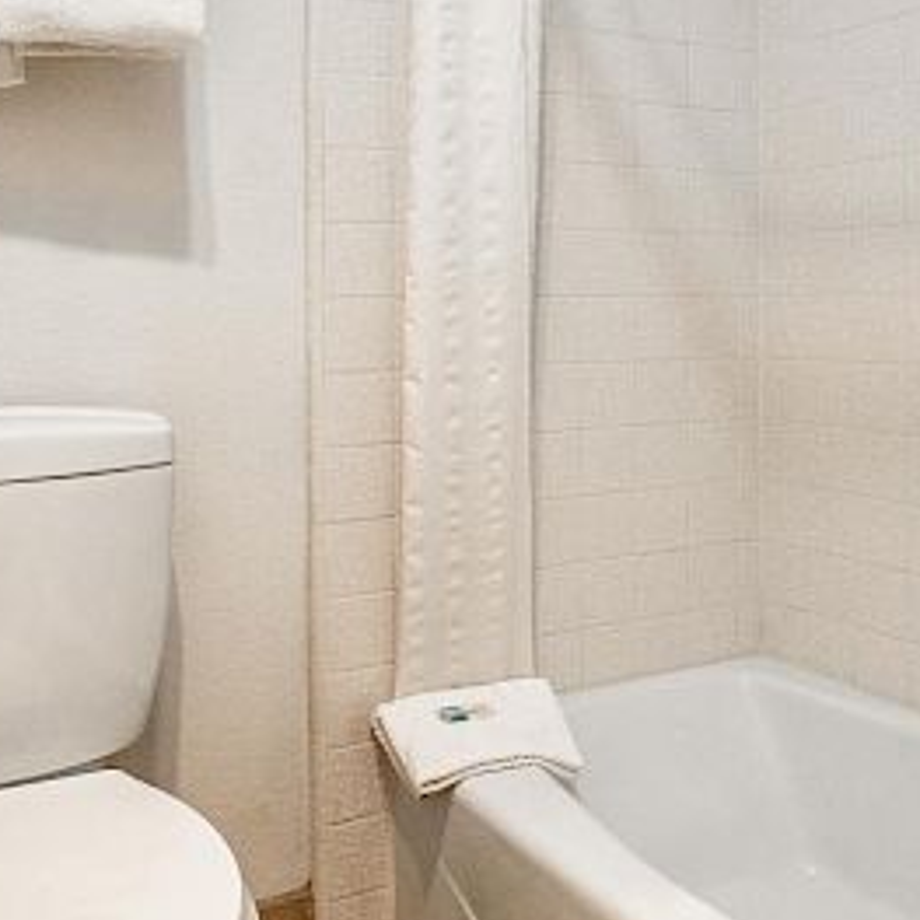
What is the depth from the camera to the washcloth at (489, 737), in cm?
166.1
